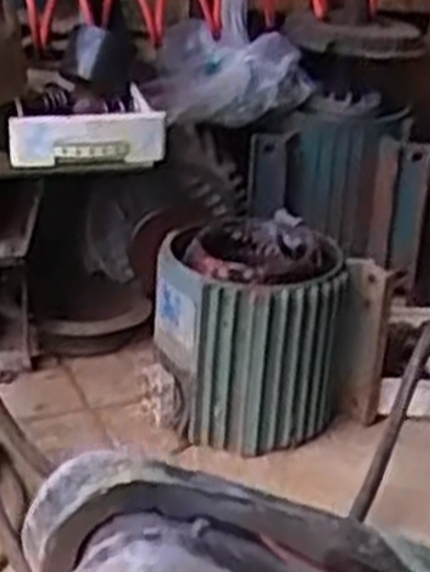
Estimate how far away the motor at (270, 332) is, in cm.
92.7
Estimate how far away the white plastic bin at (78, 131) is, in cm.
89.9
